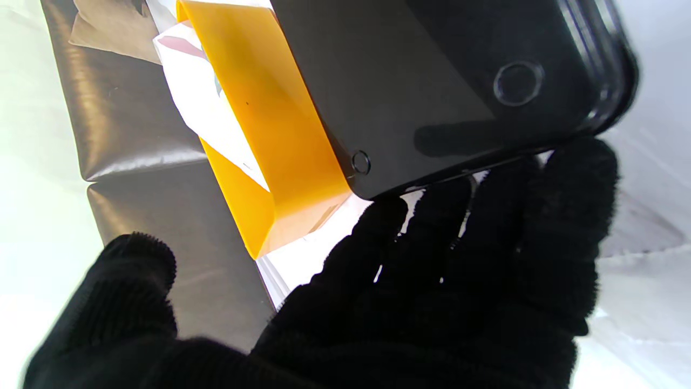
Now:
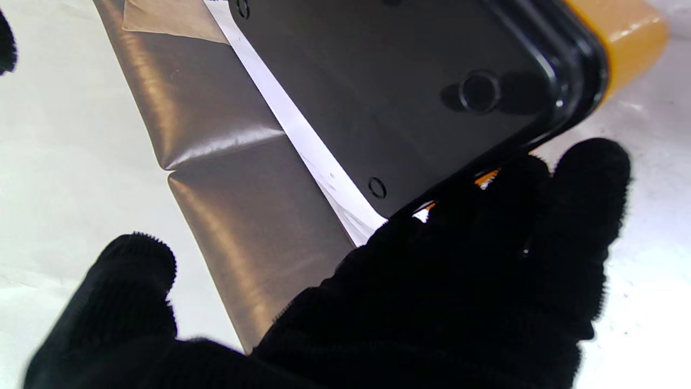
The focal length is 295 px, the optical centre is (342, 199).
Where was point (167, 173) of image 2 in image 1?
[87, 184]
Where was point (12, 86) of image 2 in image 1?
out of view
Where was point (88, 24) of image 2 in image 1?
[34, 34]
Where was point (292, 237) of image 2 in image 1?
[197, 253]
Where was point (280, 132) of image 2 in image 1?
[206, 156]
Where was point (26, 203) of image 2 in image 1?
out of view
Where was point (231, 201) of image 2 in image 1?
[145, 215]
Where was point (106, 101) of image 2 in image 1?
[39, 111]
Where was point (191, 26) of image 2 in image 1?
[138, 47]
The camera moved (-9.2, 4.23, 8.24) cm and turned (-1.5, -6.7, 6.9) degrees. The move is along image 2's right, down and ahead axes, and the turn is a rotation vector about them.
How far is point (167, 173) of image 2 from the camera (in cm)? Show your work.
In image 1: (87, 184)
Lens distortion: small
With the camera's turn undone = (87, 184) rotated by (1.5, 6.7, -6.9) degrees = (141, 204)
Disparity in y = 204 − 173 = 31 px
Pixels from centre = 204 − 199 = 5 px
Depth = (focal length × move down − pixels from centre × move ahead) ÷ disparity = (295 × 4.23 − 5 × 8.24) ÷ 31 = (1247.85 − 41.2) ÷ 31 = 1206.65 ÷ 31 = 38.9 cm
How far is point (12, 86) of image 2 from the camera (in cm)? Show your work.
In image 1: out of view, so can't triangulate
Estimated depth ≈ 36.3 cm
